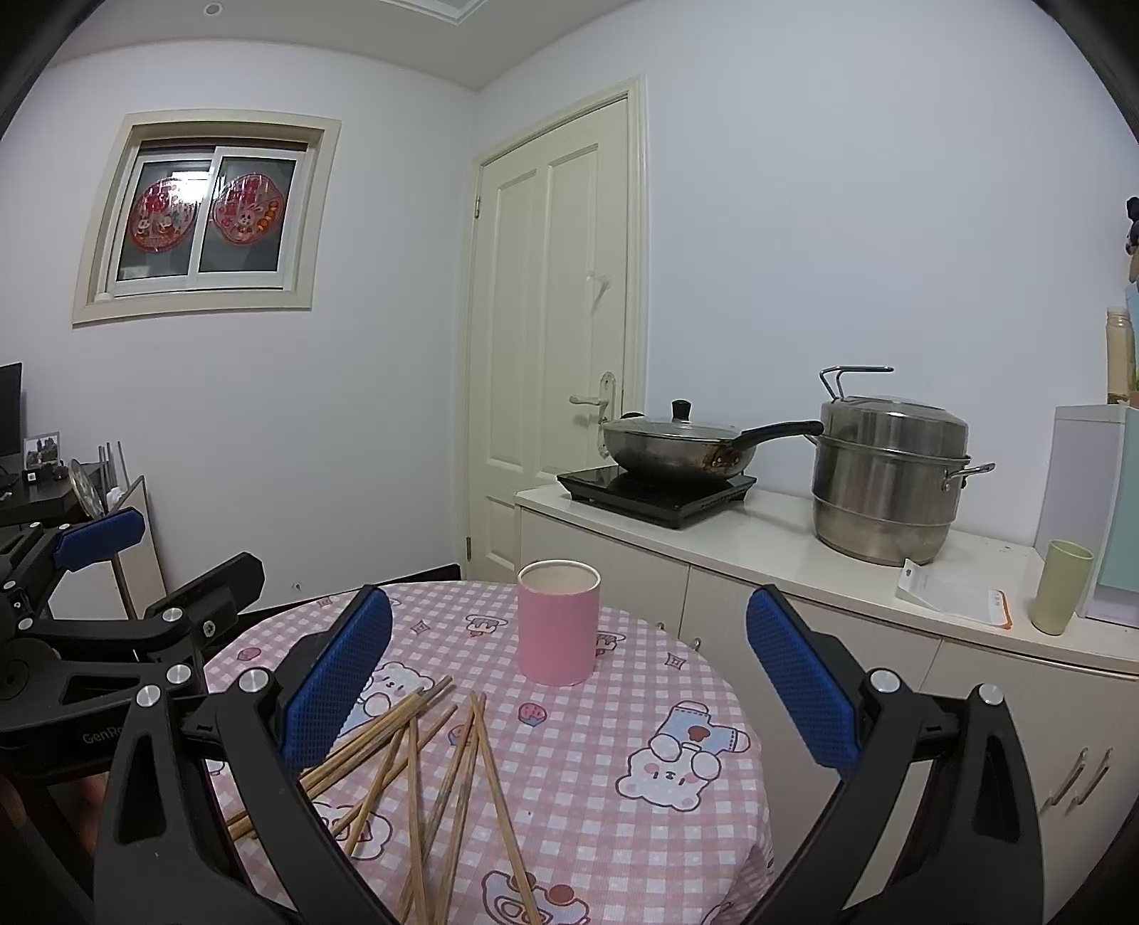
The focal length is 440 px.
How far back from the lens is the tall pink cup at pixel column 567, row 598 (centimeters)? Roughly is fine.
It's 38 centimeters away.
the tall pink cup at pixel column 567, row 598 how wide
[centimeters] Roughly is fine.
Approximately 8 centimeters.
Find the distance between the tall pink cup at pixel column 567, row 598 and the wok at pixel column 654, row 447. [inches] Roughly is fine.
Looks like 17 inches.
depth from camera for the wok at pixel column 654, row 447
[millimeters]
It's about 772 millimeters away.
